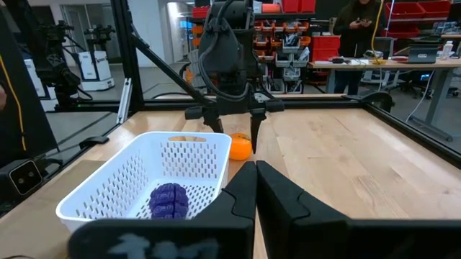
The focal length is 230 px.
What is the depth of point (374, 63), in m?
2.102
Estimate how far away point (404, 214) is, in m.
0.307
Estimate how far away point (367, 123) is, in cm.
60.3
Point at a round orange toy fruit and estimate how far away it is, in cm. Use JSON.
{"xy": [240, 146], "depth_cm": 43.5}
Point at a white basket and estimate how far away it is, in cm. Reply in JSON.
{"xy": [157, 161], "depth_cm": 38.2}
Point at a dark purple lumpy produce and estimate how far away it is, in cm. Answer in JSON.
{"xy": [168, 202], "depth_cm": 28.1}
